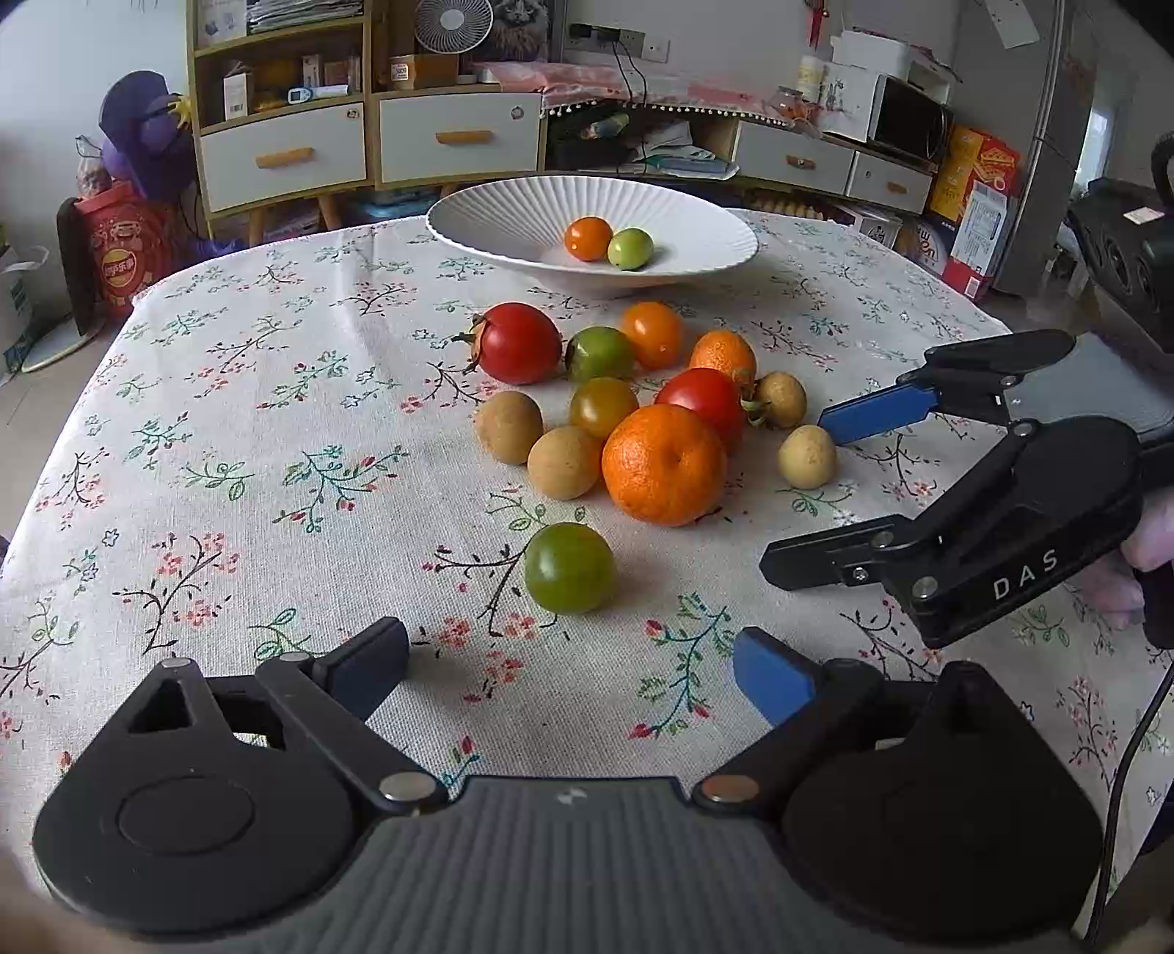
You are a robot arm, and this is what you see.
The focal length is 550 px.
Going straight from the white ribbed bowl at (x=514, y=213) to the big orange at (x=665, y=464) covers 27.9 centimetres.
Of the bench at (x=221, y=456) and the big orange, the camera is closer to the big orange.
Along the camera's viewing axis, the white ribbed bowl is 35.4 centimetres out.
Side to side, the width of the lone green tomato at (x=569, y=567) is about 2.7 centimetres.
The distance of the lone green tomato at (x=569, y=567) from the small orange tomato at (x=588, y=237) is about 25.4 centimetres.
